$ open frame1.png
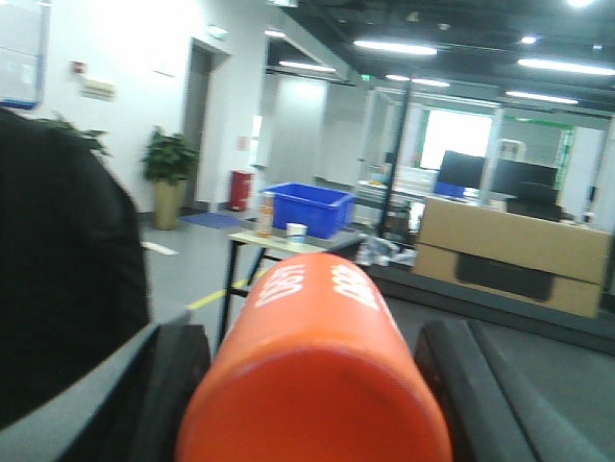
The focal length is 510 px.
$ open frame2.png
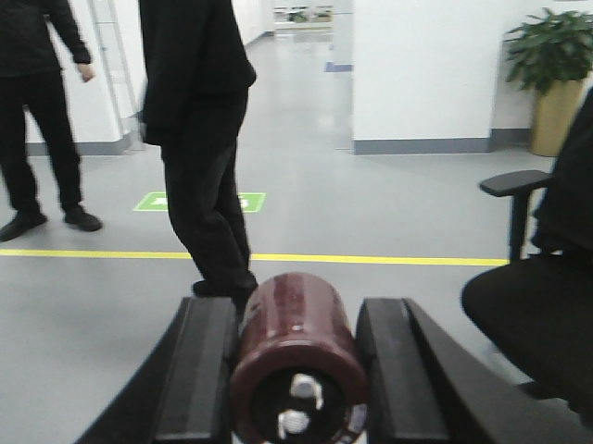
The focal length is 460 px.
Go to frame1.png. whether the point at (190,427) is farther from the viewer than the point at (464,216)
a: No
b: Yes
a
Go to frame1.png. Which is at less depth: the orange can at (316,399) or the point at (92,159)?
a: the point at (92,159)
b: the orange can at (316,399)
b
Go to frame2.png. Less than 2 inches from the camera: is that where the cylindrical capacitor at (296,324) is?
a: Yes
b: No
b
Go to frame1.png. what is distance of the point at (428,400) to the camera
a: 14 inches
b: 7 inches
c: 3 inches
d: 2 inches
c
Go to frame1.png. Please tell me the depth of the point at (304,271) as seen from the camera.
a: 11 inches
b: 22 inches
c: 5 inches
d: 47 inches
c
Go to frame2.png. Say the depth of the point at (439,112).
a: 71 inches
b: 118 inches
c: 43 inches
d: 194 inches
b
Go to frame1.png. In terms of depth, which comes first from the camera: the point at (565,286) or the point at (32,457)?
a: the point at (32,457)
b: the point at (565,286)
a
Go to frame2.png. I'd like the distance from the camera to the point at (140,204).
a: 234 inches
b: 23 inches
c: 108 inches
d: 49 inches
c
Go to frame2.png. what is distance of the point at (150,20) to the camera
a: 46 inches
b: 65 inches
a
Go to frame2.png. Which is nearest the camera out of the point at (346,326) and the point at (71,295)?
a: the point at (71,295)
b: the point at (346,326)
b
